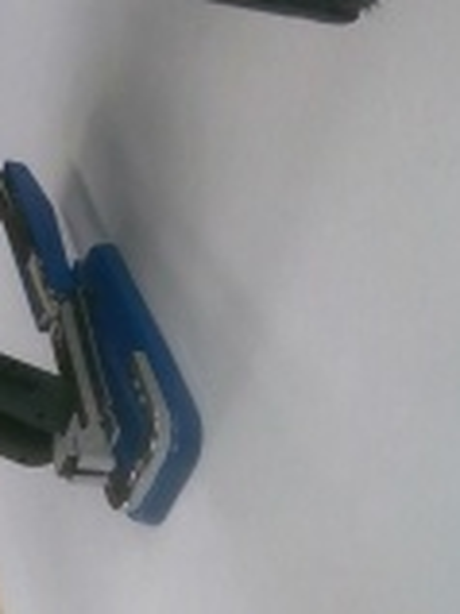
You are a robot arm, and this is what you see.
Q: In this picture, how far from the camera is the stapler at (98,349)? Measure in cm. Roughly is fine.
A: 35 cm.
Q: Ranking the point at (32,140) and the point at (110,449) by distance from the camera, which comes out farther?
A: It would be the point at (32,140).
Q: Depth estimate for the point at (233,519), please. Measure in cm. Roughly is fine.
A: Somewhere near 28 cm.
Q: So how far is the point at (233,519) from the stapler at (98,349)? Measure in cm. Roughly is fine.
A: Looks like 11 cm.
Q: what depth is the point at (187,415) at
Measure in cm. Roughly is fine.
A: The camera is 31 cm from the point at (187,415).
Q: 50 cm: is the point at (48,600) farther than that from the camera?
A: No
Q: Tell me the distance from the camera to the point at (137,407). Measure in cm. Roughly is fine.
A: About 32 cm from the camera.
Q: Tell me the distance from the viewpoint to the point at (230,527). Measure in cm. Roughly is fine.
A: Around 28 cm.
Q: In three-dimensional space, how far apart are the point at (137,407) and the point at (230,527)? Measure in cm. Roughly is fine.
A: Somewhere around 6 cm.
